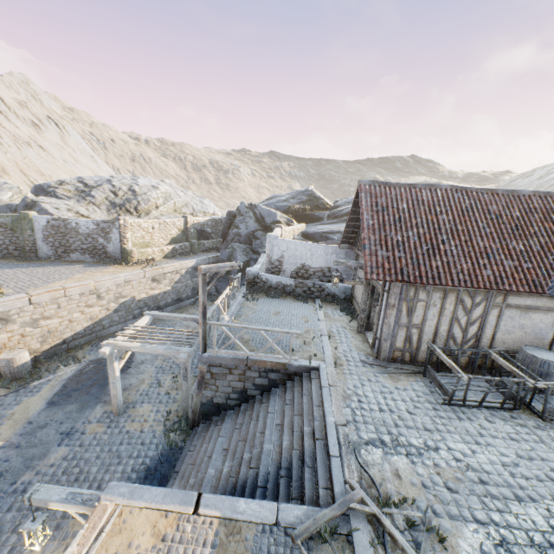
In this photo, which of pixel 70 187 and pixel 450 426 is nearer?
pixel 450 426

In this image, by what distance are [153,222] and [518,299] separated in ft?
72.8

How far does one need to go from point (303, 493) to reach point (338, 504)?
110cm

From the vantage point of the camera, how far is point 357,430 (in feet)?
21.6

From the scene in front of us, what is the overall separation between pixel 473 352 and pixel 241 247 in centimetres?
1792

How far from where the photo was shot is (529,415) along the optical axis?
7461mm

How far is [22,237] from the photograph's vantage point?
1905cm

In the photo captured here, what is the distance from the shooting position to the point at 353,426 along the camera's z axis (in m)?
6.69

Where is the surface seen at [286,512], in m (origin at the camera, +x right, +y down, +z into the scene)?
(0.16, 4.05, 4.75)

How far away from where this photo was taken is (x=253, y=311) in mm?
13070

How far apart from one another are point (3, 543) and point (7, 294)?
1043 centimetres

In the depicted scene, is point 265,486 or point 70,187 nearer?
point 265,486

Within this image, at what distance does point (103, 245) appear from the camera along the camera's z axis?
19.7 metres

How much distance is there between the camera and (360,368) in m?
9.08

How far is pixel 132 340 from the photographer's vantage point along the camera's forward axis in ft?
33.5

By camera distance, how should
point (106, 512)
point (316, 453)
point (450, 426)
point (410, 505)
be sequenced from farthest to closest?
point (450, 426)
point (316, 453)
point (410, 505)
point (106, 512)

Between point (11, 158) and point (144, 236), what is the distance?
40.1 meters

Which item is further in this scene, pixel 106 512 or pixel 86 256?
pixel 86 256

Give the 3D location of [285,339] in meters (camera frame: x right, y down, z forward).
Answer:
(0.31, 2.40, 10.61)

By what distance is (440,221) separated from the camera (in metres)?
9.62

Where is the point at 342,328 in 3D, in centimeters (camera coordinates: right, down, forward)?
(280, 221, 1188)

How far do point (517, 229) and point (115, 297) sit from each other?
1951 cm

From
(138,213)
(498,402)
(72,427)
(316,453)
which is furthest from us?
(138,213)
